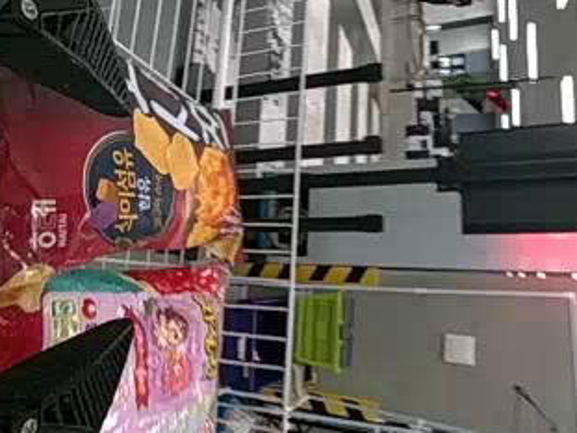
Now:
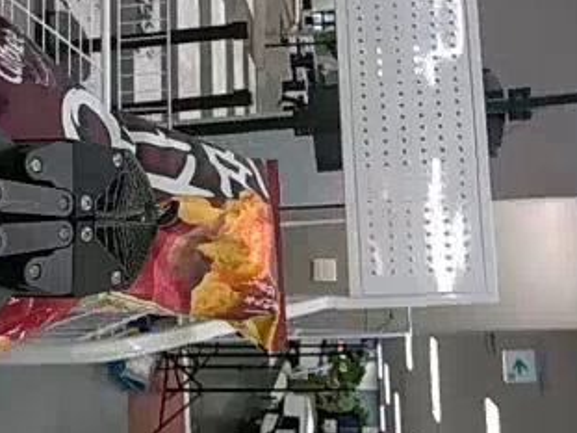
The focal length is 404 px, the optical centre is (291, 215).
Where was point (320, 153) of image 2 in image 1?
[468, 213]
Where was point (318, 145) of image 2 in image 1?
[466, 204]
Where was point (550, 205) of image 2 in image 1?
out of view
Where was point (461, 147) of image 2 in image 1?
out of view
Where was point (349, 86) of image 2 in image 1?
out of view
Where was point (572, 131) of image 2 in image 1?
out of view
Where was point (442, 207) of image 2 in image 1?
out of view
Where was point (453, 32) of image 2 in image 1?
out of view
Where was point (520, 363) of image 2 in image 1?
out of view
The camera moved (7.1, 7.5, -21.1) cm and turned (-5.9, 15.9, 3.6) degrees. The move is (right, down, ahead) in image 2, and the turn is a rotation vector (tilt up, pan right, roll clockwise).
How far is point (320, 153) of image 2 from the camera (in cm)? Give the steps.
In image 1: (468, 213)
Lens distortion: small
Corrected for the turn = (468, 213) rotated by (5.9, -15.9, -3.6) degrees = (345, 166)
Parallax in x = 345 - 320 = 25 px
Pixels from centre = 345 - 291 = 54 px
Depth = (focal length · move right - pixels from centre · move ahead) / parallax = (404 · 7.1 - 54 · (-21.1)) / 25 = (2868.4 - (-1139.4)) / 25 = 4007.8 / 25 = 160.3 cm
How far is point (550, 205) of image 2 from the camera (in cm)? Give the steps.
In image 1: out of view, so can't triangulate
Depth ≈ 208.9 cm
